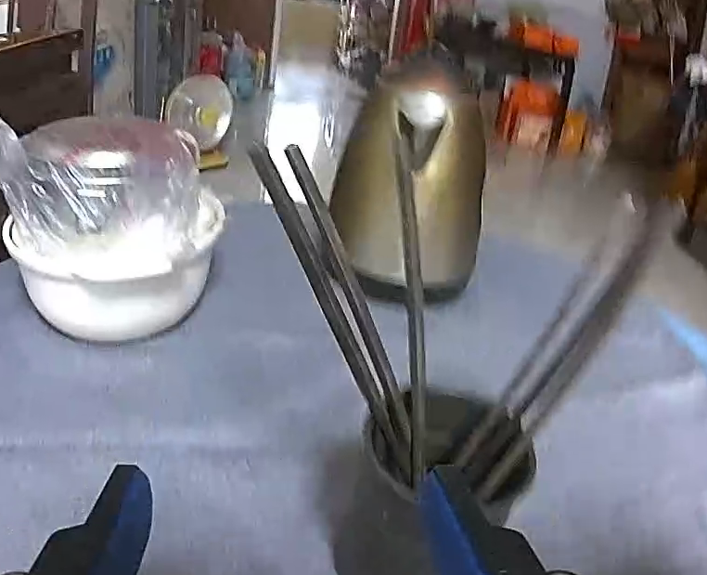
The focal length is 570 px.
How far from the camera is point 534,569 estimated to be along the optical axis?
81 mm

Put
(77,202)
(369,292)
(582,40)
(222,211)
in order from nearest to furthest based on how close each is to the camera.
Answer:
1. (77,202)
2. (222,211)
3. (369,292)
4. (582,40)

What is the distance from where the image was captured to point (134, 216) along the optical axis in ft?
1.236

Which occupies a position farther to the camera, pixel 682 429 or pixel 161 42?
pixel 161 42

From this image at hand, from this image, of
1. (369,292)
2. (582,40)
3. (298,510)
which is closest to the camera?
(298,510)

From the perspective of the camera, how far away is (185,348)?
433 mm

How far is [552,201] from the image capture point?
3005mm

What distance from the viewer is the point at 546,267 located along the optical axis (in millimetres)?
684

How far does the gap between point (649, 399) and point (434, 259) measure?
9.60 inches

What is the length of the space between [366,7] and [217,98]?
8.584 feet

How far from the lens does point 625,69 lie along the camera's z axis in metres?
4.364

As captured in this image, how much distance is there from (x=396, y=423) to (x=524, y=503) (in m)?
0.144

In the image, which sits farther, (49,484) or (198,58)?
(198,58)

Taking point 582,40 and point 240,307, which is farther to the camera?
point 582,40

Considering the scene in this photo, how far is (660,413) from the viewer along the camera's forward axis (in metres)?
0.456

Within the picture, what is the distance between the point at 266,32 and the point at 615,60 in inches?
117.22

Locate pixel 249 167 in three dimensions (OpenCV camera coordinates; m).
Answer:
(-0.493, -0.582, 2.679)

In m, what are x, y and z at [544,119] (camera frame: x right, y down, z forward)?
(1.445, -1.261, 3.985)

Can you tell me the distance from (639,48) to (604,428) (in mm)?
5043

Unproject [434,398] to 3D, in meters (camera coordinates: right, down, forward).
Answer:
(0.042, 0.056, 0.287)

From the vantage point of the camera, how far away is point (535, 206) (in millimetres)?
2871

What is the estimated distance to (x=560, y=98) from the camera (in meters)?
3.898

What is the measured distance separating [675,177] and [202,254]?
3.231 meters
